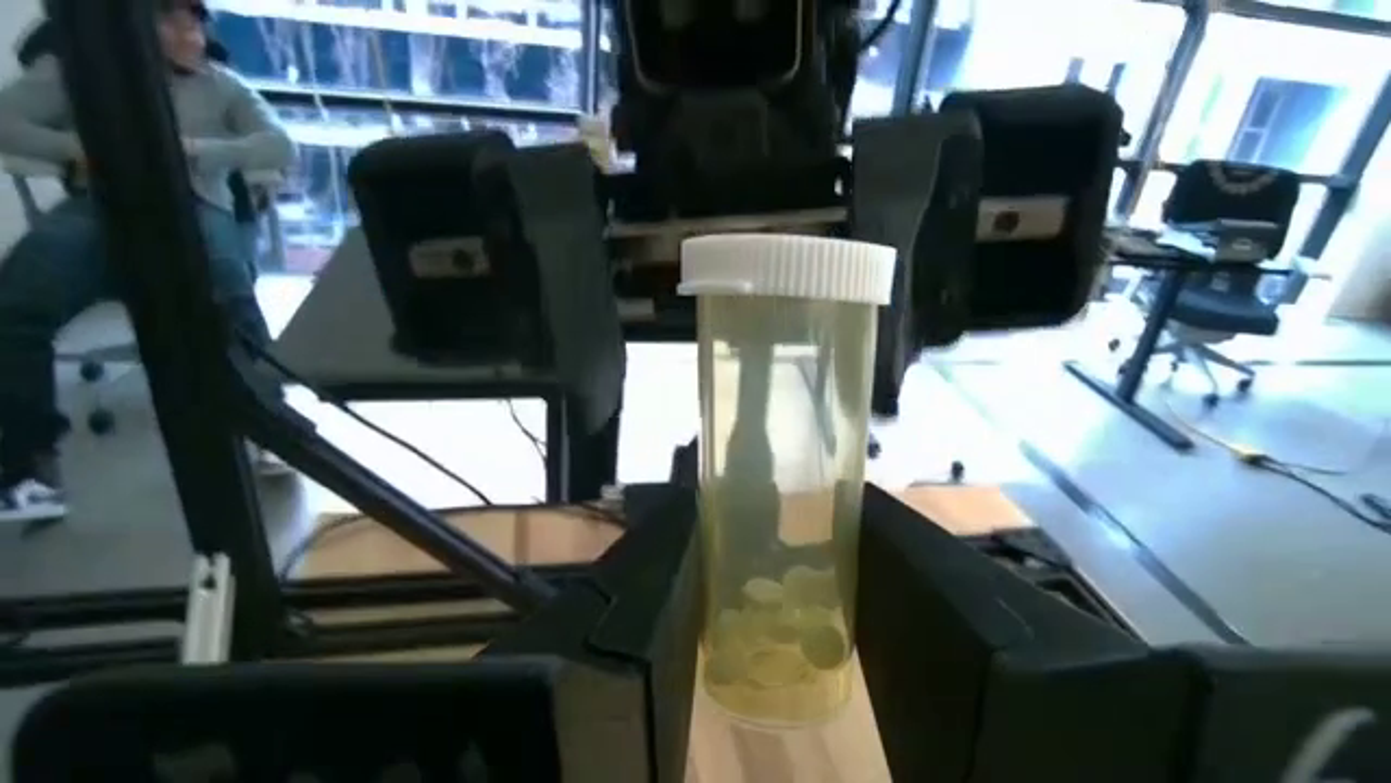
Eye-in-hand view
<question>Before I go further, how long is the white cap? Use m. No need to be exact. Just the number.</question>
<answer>0.03</answer>
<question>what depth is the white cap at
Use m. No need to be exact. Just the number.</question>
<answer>0.09</answer>
